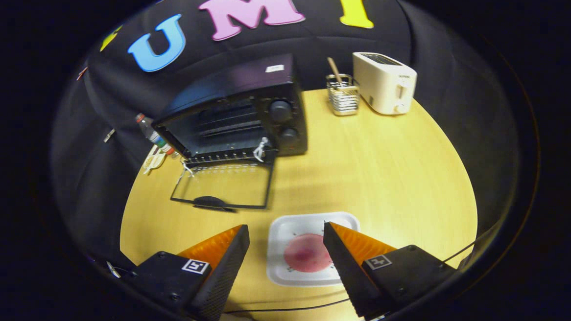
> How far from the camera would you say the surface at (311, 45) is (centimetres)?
46.6
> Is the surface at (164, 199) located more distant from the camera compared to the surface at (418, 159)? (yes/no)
Yes.
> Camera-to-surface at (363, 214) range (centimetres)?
25.1
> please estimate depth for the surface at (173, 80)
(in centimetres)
51.5
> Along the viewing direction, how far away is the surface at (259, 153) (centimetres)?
31.9
